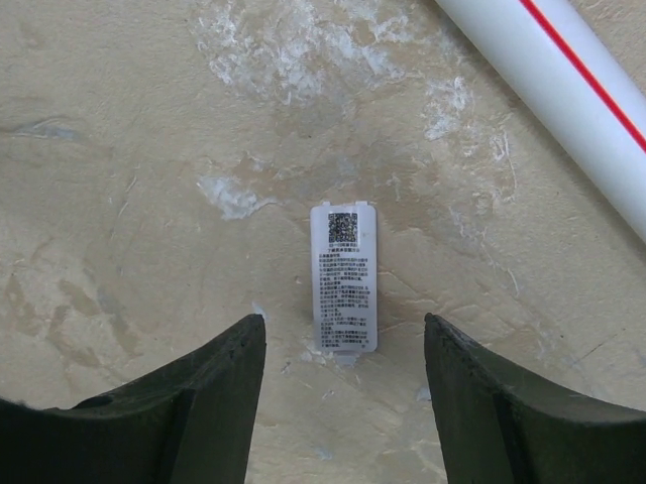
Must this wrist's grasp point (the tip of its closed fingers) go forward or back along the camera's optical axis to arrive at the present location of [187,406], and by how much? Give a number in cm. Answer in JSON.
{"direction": "back", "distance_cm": 7.3}

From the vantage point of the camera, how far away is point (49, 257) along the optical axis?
0.588ft

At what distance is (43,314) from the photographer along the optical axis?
0.187 meters

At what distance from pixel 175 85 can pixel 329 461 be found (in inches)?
6.50

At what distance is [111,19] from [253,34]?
4.9 cm

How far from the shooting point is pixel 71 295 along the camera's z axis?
183mm

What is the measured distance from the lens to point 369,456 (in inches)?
7.44

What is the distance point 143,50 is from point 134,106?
0.019 metres

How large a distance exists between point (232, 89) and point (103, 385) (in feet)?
0.450

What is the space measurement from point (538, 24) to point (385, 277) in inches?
3.76

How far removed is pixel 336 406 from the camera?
0.604 feet

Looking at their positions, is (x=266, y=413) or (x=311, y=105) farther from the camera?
(x=266, y=413)

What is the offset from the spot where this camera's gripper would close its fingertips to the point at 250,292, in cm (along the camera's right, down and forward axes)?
(-3.6, -0.8, 2.6)

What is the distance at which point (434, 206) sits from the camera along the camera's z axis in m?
0.157

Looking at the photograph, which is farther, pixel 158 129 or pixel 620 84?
pixel 158 129

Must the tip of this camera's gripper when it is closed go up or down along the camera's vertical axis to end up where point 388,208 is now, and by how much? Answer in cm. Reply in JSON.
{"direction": "up", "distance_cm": 4.0}

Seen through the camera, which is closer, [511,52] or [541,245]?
[511,52]

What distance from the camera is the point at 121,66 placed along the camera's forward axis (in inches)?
6.14

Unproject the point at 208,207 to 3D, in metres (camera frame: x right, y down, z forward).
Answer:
(-0.042, -0.013, 0.166)

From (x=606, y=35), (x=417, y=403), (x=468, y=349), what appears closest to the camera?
(x=468, y=349)

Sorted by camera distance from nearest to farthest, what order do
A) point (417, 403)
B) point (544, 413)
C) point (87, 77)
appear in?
point (544, 413) → point (87, 77) → point (417, 403)

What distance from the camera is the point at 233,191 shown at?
164mm

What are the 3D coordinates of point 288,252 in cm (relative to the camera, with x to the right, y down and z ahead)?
(-1.3, 0.4, 16.8)

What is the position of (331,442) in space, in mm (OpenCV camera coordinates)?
(4, 87, 189)

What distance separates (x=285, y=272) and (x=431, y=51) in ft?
0.308

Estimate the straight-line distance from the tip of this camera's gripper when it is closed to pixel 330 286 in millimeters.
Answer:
24

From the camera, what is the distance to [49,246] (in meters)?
0.178
